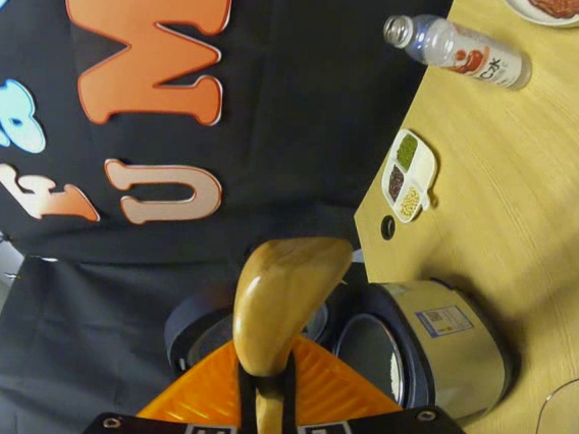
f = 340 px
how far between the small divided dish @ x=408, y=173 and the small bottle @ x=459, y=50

35.7 cm.

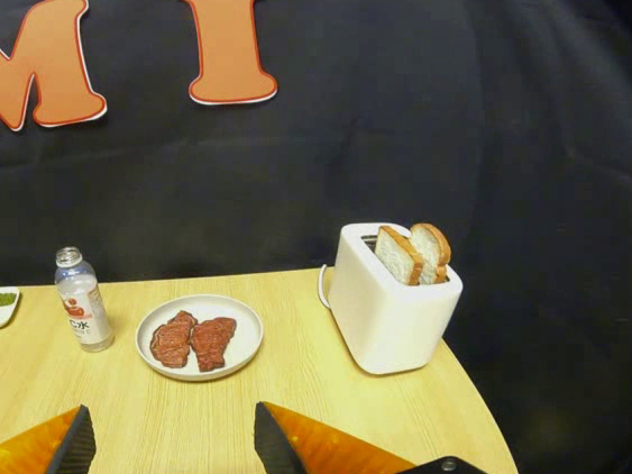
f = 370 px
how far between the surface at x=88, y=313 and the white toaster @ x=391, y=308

41.8 cm.

